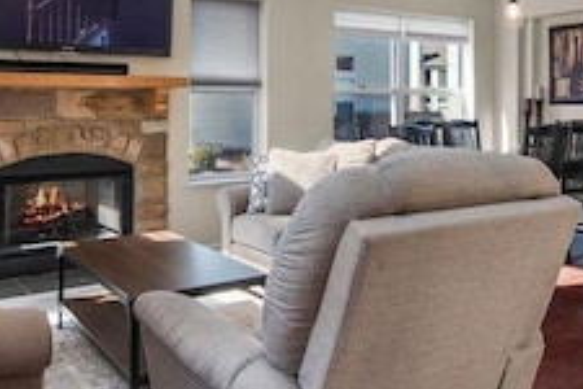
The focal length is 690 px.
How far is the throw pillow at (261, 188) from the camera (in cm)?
477.9
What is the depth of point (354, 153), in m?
4.672
